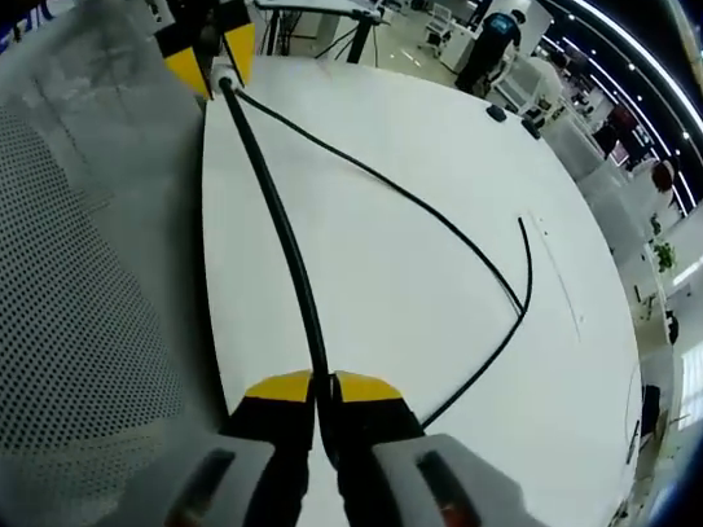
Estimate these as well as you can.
The depth of the spot at pixel 475,383 is 26.0cm.
The depth of the spot at pixel 412,316 is 27.2cm.
The depth of the spot at pixel 360,121 is 39.9cm.
The depth of the spot at pixel 224,290 is 22.1cm.
The depth of the spot at pixel 385,162 is 36.7cm.
The depth of the spot at pixel 197,149 is 29.4cm.
The z-distance from the camera to the spot at pixel 386,321 is 26.0cm.
